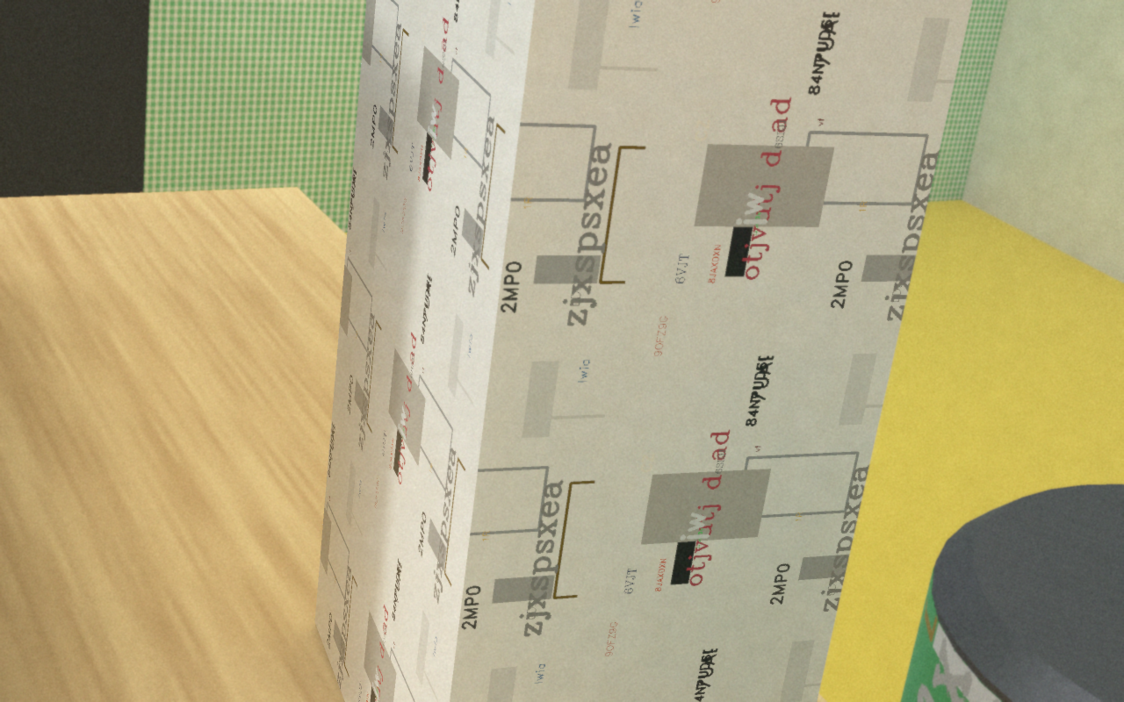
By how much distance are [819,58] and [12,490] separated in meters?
0.245

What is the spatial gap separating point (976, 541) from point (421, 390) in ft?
0.362

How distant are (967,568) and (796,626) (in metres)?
0.093

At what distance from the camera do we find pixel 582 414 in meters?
0.266

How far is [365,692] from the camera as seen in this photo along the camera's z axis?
33.4 centimetres

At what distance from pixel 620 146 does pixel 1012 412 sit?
251.6 cm

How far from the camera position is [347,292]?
0.341 meters

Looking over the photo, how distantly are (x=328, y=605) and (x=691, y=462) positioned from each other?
0.382 feet

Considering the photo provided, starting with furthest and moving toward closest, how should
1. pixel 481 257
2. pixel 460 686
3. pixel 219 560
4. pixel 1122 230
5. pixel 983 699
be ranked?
pixel 1122 230 → pixel 219 560 → pixel 460 686 → pixel 481 257 → pixel 983 699

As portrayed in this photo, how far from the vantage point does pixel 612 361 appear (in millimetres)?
264

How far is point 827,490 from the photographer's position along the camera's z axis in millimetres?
288

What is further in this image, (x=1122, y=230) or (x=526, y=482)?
(x=1122, y=230)

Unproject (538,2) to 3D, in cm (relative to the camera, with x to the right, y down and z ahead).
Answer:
(-0.3, -4.8, 23.5)

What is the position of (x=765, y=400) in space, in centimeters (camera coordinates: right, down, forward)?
(3.3, 0.8, 27.6)

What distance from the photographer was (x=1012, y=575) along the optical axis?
0.679 feet

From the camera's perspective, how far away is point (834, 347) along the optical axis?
0.907 ft

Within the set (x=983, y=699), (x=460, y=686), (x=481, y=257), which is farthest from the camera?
(x=460, y=686)

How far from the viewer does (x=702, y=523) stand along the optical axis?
282 millimetres

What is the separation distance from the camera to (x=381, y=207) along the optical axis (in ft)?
1.033

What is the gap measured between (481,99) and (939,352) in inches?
105.55

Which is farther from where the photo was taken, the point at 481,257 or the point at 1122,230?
the point at 1122,230

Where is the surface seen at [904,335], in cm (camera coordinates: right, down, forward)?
(57.9, -2.6, 291.1)
